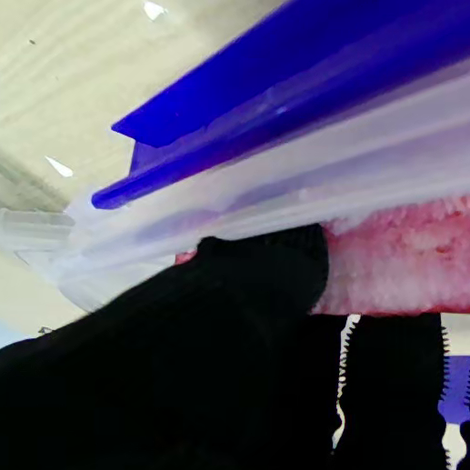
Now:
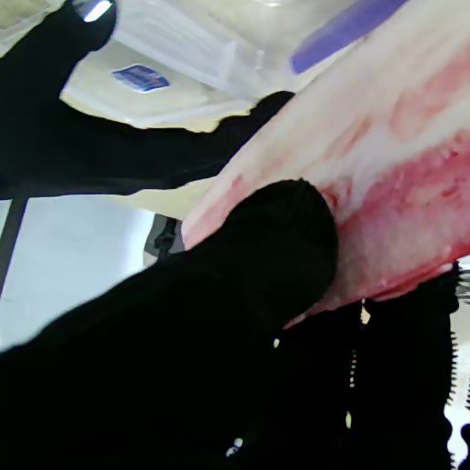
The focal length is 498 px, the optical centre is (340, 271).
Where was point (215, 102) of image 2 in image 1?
hidden
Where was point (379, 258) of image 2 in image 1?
moved
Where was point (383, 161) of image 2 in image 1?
moved
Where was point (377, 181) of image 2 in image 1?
moved
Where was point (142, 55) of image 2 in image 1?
hidden
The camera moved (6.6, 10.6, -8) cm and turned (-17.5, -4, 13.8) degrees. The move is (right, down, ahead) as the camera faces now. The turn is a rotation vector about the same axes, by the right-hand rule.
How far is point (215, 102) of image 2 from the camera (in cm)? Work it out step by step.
In image 1: hidden, so can't triangulate
Depth by eye ≈ 43.9 cm
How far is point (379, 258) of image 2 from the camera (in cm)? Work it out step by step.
In image 1: it moved, so can't triangulate
Depth by eye ≈ 10.5 cm
